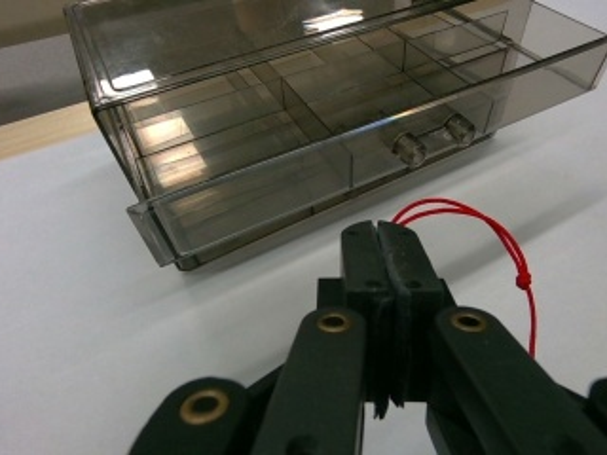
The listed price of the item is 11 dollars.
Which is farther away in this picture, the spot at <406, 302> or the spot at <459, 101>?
The spot at <459, 101>

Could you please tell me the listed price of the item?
The listed price is 11 dollars.

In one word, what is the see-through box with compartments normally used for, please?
Storage

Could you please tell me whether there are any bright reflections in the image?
Yes, there are bright reflections on the glossy plastic box.

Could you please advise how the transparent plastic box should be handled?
Hold it gently and avoid squeezing or dropping it, as hard plastic can crack.

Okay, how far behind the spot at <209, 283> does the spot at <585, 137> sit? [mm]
57 mm

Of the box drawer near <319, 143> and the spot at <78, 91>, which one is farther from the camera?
The spot at <78, 91>

